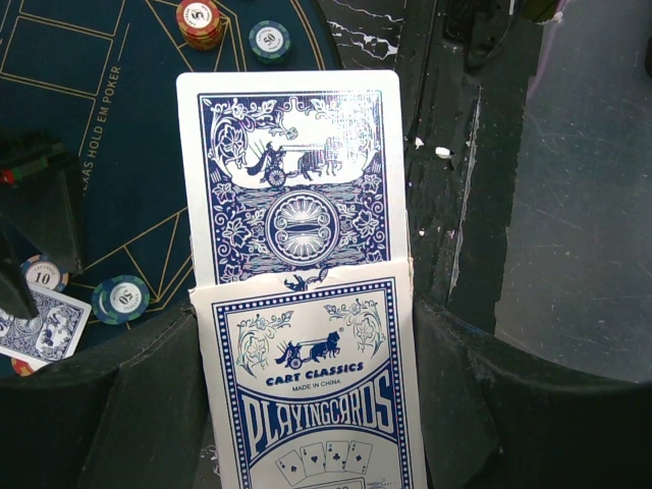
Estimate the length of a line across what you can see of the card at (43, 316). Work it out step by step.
True size ≈ 6.2 cm
Opposite edges: (26, 360), (53, 291)
Size in the image = √((53 - 26)² + (360 - 291)²) = 74 px
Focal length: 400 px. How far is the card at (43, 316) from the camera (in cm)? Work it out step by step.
Depth = focal length × true size / size in the image = 400 × 6.2 / 74 = 33.5 cm
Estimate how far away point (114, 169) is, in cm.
37.6
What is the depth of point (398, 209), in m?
0.12
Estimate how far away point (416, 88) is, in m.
0.43
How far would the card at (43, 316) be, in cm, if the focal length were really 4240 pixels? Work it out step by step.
Depth = focal length × true size / size in the image = 4240 × 6.2 / 74 = 355.2 cm
